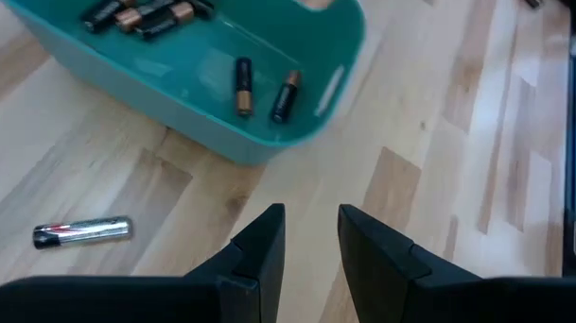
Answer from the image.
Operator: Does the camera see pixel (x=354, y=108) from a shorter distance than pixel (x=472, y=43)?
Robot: Yes.
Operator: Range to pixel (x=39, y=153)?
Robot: 195 mm.
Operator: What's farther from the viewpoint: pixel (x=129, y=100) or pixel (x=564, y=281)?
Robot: Pixel (x=129, y=100).
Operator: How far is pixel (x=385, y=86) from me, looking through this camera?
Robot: 315 mm.
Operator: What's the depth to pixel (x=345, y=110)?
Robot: 288 mm.
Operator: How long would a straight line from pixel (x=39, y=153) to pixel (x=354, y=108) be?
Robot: 248 mm.
